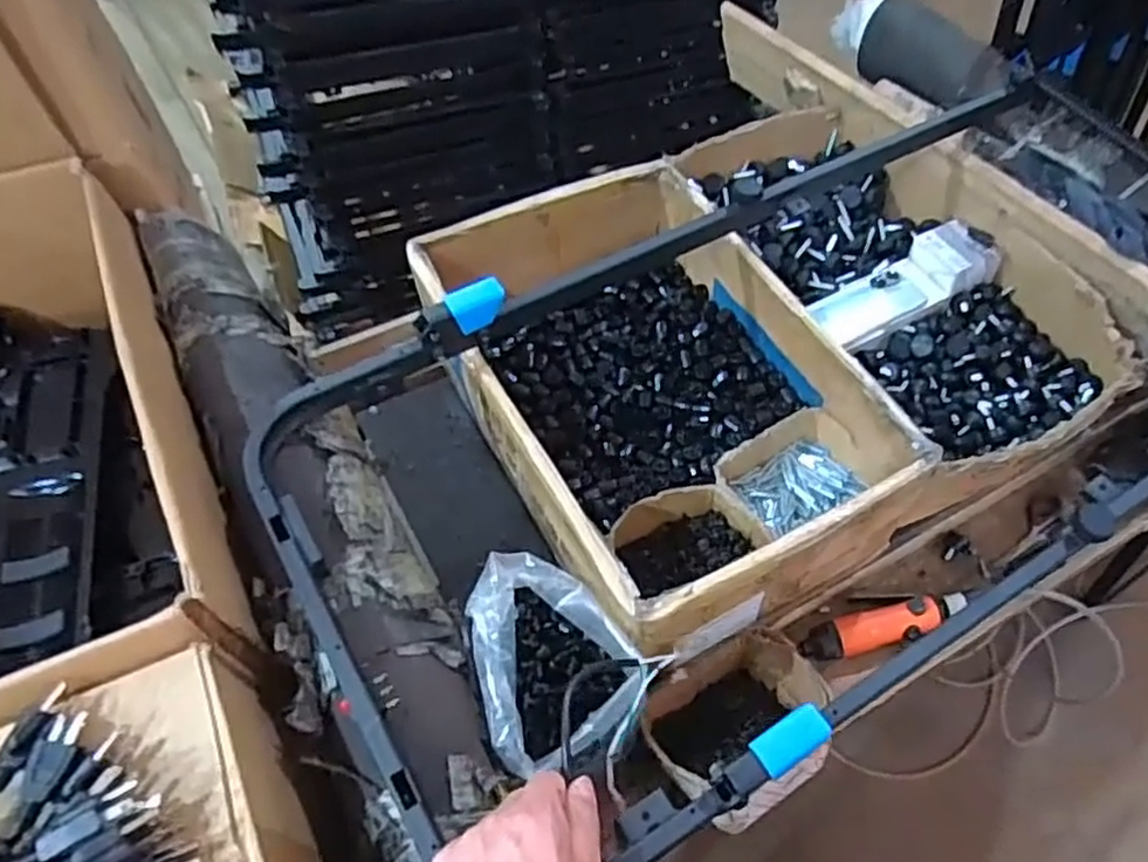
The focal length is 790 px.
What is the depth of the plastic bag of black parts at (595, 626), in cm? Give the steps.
Opposite edges: (527, 551), (527, 778)
Actual size ≈ 19.8 cm
Size in the image = 778 - 551 = 227 px
Distance = focal length * actual size / size in the image = 790 * 19.8 / 227 = 68.9 cm
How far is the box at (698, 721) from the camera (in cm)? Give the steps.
Opposite edges: (670, 780), (815, 668)
Actual size ≈ 18.2 cm
Size in the image = sqrt((815 - 670)^2 + (780 - 668)^2) = 183 px
Distance = focal length * actual size / size in the image = 790 * 18.2 / 183 = 78.6 cm
